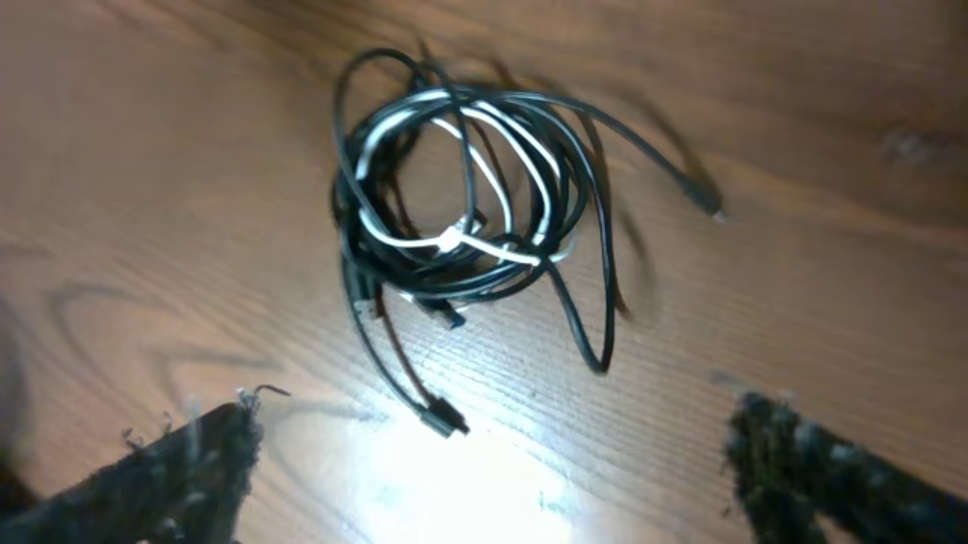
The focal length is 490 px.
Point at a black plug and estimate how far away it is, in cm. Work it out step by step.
Position in the image: (442, 417)
Opposite edges: (428, 405), (456, 430)
Size in pixels = sqrt((456 - 428)^2 + (430 - 405)^2) = 38 px
True size ≈ 2.2 cm
Distance = focal length * true size / size in pixels = 490 * 2.2 / 38 = 28.4 cm
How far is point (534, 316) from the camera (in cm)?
26.7
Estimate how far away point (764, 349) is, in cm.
23.5
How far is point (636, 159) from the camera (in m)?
0.250
